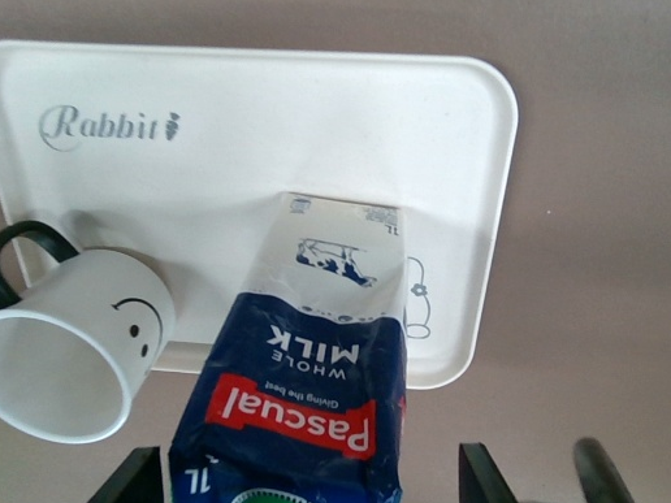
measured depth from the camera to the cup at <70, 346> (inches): 12.8
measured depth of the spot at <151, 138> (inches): 11.9
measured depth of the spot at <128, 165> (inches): 12.2
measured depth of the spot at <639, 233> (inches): 12.0
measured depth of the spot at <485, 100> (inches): 10.8
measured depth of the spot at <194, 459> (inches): 5.8
